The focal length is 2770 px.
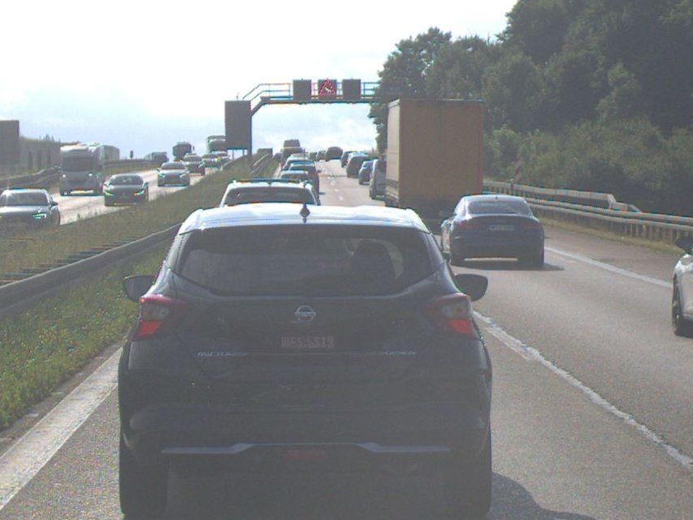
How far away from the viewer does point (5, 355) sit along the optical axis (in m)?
19.8

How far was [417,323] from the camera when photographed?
12415 millimetres

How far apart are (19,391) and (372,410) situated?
6.78 meters

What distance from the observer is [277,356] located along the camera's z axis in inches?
484

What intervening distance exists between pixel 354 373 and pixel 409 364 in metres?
0.25

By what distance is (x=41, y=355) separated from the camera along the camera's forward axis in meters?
21.0

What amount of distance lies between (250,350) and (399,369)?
2.19 ft

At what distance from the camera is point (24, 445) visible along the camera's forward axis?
16910 mm

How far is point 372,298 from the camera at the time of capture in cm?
1231

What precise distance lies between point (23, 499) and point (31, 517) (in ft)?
2.60

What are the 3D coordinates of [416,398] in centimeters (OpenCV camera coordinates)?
(31, 61, 1235)

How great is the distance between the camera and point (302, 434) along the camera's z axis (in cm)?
1222

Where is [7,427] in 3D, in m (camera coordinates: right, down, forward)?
(-2.08, 1.02, 17.05)

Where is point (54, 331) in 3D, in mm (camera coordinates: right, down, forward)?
(-2491, 607, 23682)

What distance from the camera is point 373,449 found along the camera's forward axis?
12.3 metres

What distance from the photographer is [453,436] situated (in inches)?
483
